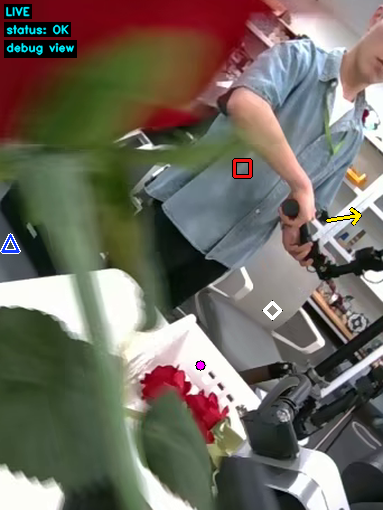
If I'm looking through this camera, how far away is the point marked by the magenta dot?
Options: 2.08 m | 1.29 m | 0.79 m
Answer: 0.79 m
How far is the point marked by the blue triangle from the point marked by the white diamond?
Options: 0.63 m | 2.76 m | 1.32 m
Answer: 1.32 m
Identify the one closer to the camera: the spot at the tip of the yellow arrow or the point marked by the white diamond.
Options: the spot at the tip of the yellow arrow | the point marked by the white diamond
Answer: the point marked by the white diamond
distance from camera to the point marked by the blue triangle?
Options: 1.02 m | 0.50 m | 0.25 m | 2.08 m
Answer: 2.08 m
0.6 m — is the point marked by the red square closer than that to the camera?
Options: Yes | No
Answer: No
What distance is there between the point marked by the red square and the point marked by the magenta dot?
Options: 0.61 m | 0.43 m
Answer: 0.61 m
